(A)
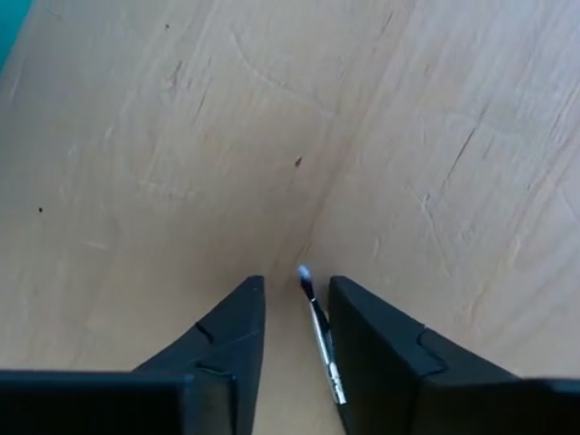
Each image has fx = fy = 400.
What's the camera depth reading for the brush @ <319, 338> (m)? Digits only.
0.103

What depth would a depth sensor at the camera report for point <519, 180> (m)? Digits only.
0.098

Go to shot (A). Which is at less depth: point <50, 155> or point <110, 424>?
point <110, 424>

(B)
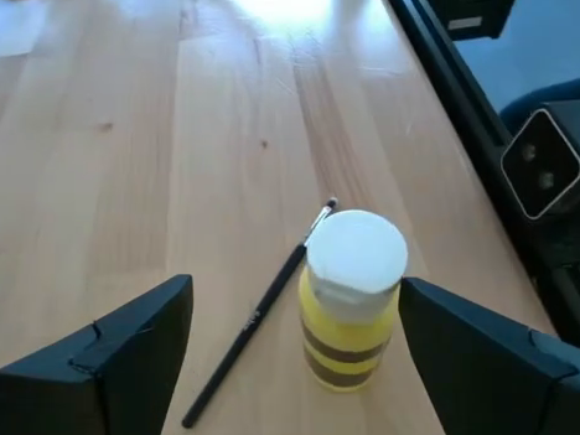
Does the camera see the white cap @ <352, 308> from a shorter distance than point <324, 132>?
yep

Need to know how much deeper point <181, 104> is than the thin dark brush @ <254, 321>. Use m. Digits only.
0.101

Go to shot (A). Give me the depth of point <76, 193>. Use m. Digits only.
0.095

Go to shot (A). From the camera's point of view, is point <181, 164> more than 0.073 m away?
yep

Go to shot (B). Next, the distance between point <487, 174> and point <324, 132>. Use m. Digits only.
0.104

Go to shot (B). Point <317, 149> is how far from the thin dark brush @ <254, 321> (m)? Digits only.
0.124

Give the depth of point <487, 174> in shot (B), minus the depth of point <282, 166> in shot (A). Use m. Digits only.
0.154

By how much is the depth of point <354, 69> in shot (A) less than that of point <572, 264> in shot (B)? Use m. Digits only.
0.115

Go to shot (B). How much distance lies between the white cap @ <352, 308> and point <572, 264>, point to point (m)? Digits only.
0.157

